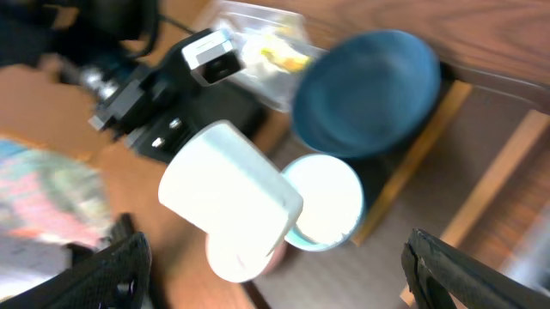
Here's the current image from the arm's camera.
As seen in the photo, which lies farther from the camera: pixel (303, 281) or pixel (69, 202)? Use a full sentence.
Answer:
Comparing pixel (303, 281) with pixel (69, 202), the object at greater depth is pixel (69, 202).
What distance is pixel (411, 184) from the camera at, in cm? Use a full sentence.
Answer:
Looking through the camera, pixel (411, 184) is about 33.2 cm away.
I want the one farther from the camera, pixel (113, 260) or pixel (312, 78). Use a full sentence.
Answer:
Given pixel (113, 260) and pixel (312, 78), the farther one from the lens is pixel (312, 78).
Distance of pixel (322, 115) from the lens, in cm? Use a full sentence.
Answer:
Pixel (322, 115) is at a depth of 44.5 cm.
Estimate the distance between the camera and pixel (212, 241). Report lengths in cm. Use a full sentence.
Answer:
Pixel (212, 241) appears at a camera distance of 40.9 cm.
Kindly provide the distance between pixel (303, 281) and pixel (411, 184). Report lengths in cm. Use a full sentence.
Answer:
Going straight from pixel (303, 281) to pixel (411, 184) covers 18.1 cm.
